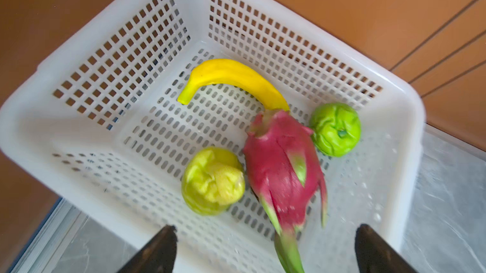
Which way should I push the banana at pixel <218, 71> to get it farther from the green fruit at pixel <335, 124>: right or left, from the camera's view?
left

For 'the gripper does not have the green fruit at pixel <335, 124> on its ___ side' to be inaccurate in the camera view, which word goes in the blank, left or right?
right

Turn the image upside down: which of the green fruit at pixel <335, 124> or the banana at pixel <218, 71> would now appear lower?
the banana

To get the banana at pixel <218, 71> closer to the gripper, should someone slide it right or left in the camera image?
right

